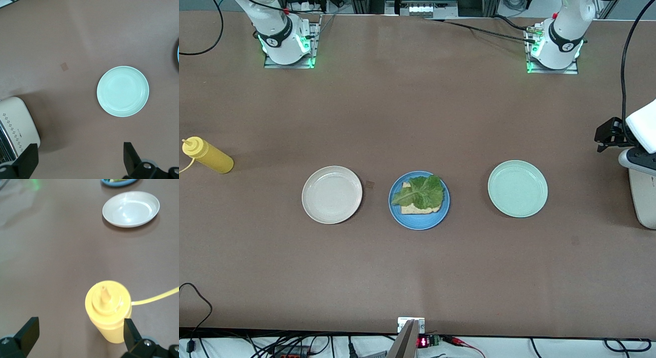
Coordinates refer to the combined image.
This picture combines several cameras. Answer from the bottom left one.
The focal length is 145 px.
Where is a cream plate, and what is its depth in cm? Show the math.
Position in the image: (131, 209)
Edges: (102, 213), (159, 205)
Span in pixels = sqrt((159 - 102)^2 + (213 - 205)^2) = 58 px
True span: about 20.1 cm
Distance = focal length * true span / span in pixels = 145 * 20.1 / 58 = 50.2 cm
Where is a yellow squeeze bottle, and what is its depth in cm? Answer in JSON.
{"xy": [108, 309], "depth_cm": 17.2}
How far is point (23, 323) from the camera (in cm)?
37.5
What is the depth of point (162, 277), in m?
0.365
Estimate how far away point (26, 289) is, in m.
0.436
